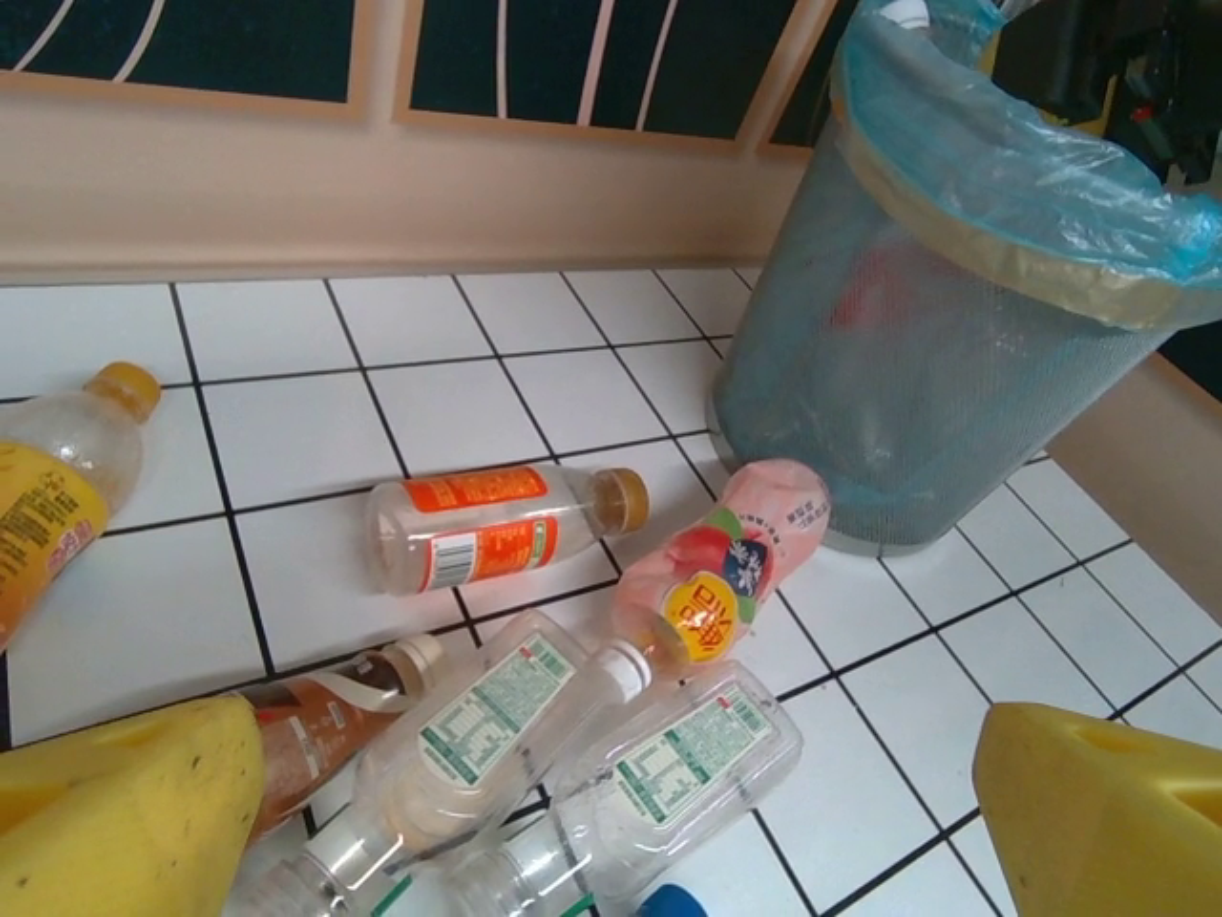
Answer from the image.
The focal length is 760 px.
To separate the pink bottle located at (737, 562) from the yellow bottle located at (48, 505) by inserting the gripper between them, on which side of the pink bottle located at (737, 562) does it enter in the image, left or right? left
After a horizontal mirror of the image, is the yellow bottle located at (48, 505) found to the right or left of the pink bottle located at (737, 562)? right
